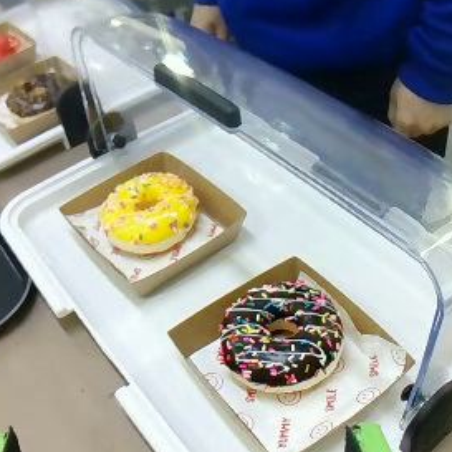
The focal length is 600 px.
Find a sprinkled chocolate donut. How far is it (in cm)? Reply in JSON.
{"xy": [280, 331], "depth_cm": 44.1}
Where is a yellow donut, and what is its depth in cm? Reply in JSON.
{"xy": [151, 211], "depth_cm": 55.5}
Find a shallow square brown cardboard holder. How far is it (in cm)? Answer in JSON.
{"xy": [217, 206], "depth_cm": 56.3}
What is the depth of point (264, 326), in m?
0.444
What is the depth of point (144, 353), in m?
0.482
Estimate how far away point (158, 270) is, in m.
0.515
